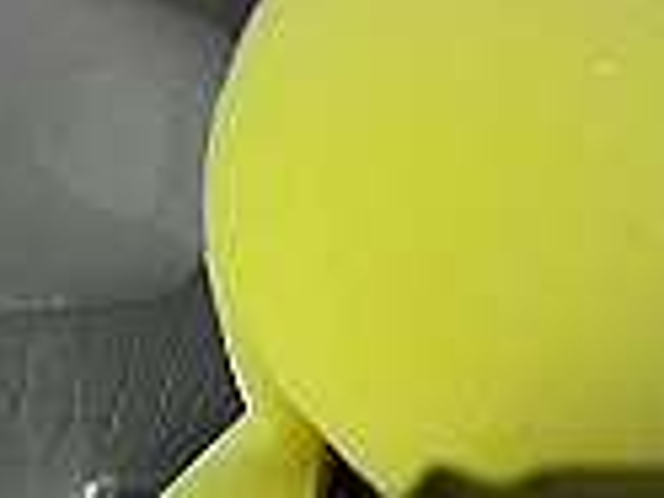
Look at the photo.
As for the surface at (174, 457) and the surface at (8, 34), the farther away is the surface at (174, 457).
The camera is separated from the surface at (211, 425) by 990 mm.
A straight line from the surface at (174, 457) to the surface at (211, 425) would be 103 mm long.
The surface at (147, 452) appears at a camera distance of 922 mm.
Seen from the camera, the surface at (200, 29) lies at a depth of 490 mm.
